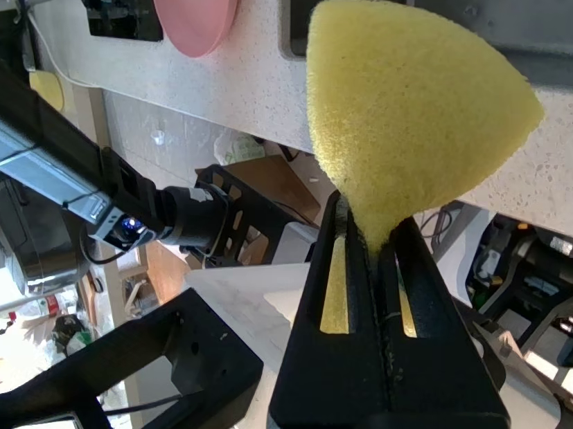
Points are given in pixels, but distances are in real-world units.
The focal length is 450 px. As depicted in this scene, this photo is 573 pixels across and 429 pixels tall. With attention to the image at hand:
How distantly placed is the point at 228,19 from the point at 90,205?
272 millimetres

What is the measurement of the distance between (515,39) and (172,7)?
448mm

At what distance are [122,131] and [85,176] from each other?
3.188m

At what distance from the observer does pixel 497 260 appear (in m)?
1.045

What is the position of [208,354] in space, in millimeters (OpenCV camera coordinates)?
(-51, 91, 294)

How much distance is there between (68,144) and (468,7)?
1.580 feet

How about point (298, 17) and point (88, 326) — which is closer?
point (298, 17)

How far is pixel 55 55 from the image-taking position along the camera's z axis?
1165mm

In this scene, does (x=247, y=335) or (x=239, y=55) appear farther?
(x=239, y=55)

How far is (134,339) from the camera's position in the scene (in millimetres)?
311

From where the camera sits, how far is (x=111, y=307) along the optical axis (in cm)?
142.1

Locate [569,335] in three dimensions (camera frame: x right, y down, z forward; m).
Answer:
(0.697, 0.299, 1.037)

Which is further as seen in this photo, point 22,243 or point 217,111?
point 22,243

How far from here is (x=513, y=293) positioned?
0.963m

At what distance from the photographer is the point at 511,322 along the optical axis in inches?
37.29

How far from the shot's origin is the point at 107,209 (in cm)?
53.8

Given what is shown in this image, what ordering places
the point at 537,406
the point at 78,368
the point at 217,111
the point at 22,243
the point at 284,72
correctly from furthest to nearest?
1. the point at 22,243
2. the point at 217,111
3. the point at 284,72
4. the point at 537,406
5. the point at 78,368

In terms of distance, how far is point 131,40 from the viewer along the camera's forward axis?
799 mm

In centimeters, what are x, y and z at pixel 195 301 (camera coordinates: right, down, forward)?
(-6.5, 6.2, 32.5)

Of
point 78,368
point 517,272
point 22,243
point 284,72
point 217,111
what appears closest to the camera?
point 78,368

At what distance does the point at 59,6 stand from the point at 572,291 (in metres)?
1.312

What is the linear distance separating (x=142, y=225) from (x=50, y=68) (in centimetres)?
84.9

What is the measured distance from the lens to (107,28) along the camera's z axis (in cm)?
86.8
